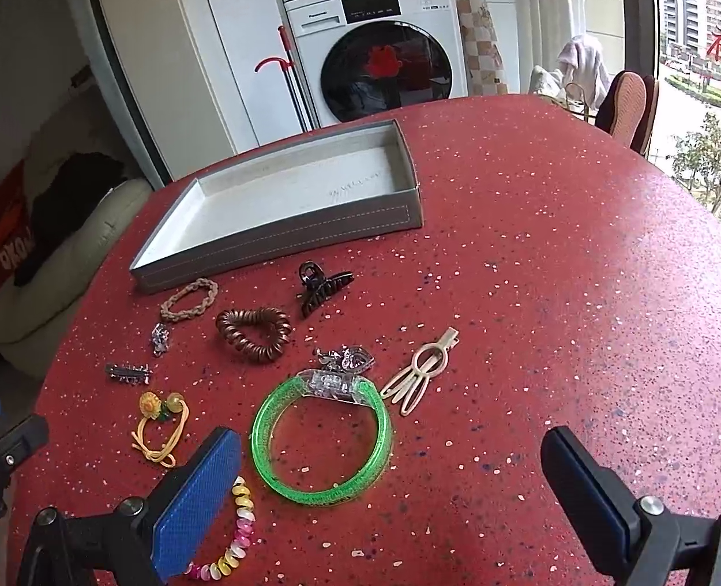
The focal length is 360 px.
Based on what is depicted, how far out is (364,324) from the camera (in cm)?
22.7

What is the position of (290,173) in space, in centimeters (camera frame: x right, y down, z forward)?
(-9.2, -15.6, 43.9)

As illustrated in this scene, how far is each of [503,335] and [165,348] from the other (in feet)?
0.833

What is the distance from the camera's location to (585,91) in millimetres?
697

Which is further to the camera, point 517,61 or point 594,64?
point 517,61

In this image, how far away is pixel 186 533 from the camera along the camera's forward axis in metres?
0.065

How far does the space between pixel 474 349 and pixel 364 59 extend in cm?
130.0

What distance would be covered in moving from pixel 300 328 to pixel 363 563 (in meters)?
0.154

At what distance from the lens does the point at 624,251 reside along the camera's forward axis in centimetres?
21.7

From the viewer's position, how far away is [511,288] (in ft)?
0.717

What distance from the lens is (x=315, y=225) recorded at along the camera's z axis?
0.284 meters

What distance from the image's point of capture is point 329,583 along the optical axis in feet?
0.393

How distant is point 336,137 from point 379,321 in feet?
1.001

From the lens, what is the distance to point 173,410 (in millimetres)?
206

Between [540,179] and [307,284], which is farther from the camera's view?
[540,179]

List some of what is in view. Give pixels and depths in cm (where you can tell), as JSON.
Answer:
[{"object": "brown coil tie", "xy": [254, 334]}, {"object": "beige clip", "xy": [425, 369], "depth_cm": 18.5}, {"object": "grey tray", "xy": [284, 241], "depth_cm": 29.4}, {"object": "green bangle", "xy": [322, 443]}, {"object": "pastel coil tie", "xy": [238, 536]}]

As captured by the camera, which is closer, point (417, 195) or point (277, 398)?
point (277, 398)

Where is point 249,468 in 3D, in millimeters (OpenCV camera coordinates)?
(-63, 95, 172)
